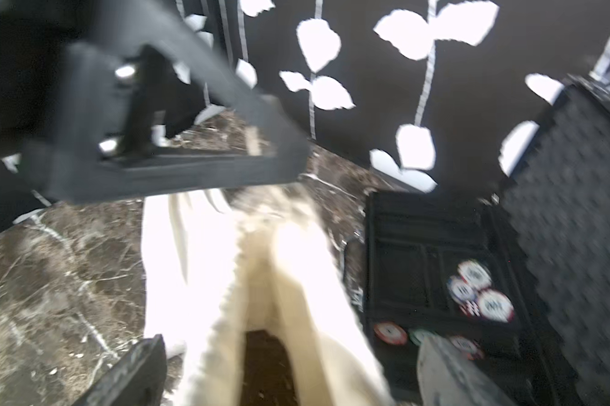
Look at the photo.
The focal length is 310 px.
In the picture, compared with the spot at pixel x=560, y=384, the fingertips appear higher.
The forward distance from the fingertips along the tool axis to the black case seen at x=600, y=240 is 19.4 centimetres.
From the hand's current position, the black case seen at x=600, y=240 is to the right.
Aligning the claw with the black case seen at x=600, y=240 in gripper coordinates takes 32.0 centimetres right and 10.8 centimetres down.
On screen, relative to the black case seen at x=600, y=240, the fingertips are lower.
